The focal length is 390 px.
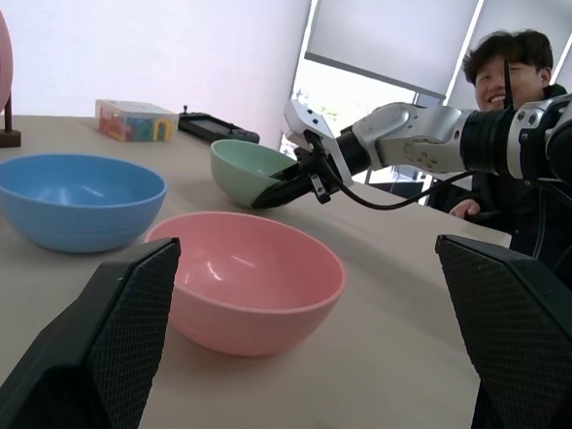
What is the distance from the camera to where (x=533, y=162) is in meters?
0.33

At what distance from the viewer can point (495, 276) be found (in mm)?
78

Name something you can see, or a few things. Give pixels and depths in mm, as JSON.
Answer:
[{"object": "person", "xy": [525, 83], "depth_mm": 944}]

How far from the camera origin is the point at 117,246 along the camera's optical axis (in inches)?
12.52

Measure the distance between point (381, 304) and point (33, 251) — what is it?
0.29 metres

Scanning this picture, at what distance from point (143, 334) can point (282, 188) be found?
36.9 centimetres

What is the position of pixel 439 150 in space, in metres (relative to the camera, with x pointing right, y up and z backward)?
(0.152, 0.063, -0.386)

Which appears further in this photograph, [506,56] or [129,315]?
[506,56]

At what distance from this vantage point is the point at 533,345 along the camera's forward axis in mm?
67

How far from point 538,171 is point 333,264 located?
206 mm

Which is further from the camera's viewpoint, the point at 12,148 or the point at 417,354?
the point at 12,148

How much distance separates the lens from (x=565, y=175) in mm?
313

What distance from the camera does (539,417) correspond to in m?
0.07

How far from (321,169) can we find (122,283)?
0.36m

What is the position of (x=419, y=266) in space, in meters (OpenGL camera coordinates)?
(0.146, -0.058, -0.427)

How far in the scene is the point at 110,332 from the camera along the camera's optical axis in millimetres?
62

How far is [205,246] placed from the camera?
1.032ft
